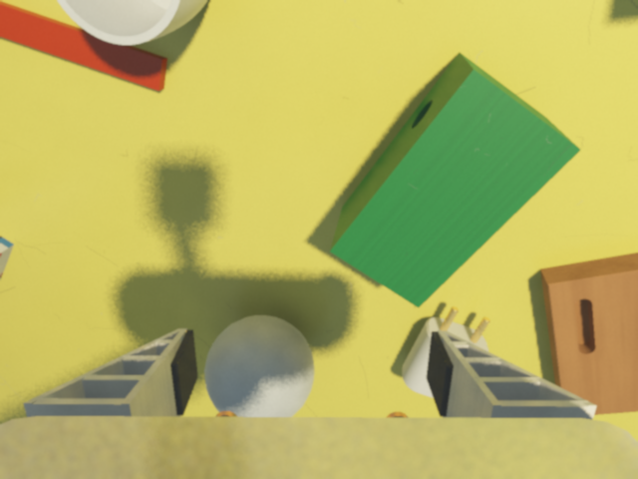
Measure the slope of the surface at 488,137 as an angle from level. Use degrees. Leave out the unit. 0
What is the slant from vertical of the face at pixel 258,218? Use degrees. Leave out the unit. 90
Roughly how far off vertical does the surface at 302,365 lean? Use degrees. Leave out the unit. 12
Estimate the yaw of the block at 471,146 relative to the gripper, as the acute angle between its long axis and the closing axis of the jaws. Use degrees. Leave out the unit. 59
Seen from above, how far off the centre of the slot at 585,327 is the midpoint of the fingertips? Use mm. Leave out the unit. 145
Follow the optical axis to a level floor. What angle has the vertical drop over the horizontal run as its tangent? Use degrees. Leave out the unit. 59
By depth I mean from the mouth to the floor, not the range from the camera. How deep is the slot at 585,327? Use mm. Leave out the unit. 8
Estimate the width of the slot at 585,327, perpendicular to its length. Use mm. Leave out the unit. 8
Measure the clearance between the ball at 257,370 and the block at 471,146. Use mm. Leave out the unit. 74
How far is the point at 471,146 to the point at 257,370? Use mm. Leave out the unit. 158
